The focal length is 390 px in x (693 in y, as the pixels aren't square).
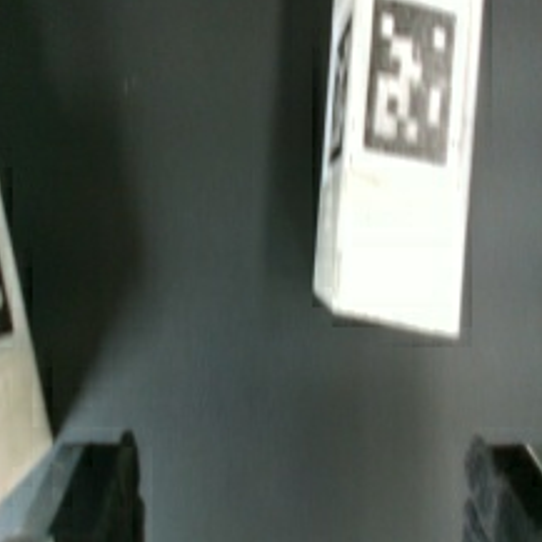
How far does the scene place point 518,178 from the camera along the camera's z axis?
4.94 inches

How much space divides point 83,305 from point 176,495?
43 mm

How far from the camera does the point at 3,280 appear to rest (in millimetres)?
112

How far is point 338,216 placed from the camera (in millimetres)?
93

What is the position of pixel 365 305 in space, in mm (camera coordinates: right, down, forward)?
(22, 5, 93)

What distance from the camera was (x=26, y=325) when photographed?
11.8cm

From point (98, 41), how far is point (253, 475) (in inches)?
3.46

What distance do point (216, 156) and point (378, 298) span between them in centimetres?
5.6

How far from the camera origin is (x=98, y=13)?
0.12 meters

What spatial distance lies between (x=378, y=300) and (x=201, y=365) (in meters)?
0.06

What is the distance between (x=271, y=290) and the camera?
123 mm

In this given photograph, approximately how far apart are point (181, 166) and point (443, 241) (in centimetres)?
7.5

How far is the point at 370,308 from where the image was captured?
93 millimetres

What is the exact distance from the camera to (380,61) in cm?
9.1

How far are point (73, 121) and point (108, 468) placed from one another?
0.07m

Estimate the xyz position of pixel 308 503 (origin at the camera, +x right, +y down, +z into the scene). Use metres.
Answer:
(0.012, 0.042, 0.127)

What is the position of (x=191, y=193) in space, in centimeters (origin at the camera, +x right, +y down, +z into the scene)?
(-2.4, -1.3, 12.1)

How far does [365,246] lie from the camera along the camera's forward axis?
0.302ft
